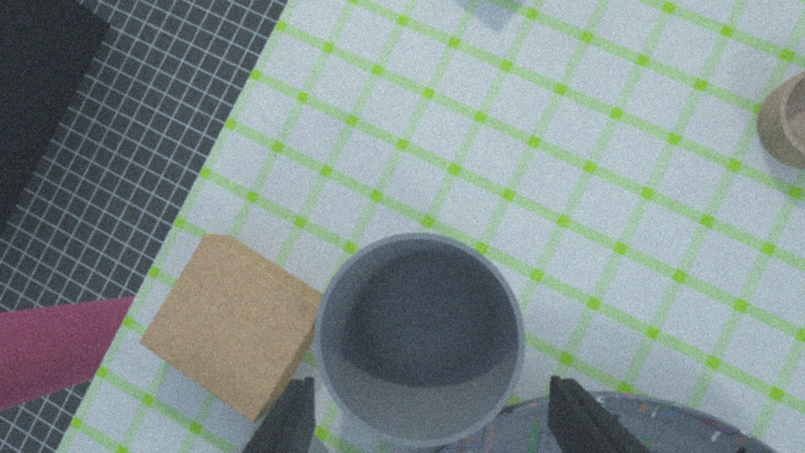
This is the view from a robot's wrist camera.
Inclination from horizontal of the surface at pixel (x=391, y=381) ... 81 degrees
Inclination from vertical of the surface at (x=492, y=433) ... 60 degrees
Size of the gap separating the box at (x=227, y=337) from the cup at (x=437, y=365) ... 0.9 cm
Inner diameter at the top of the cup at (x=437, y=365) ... 7.9 cm
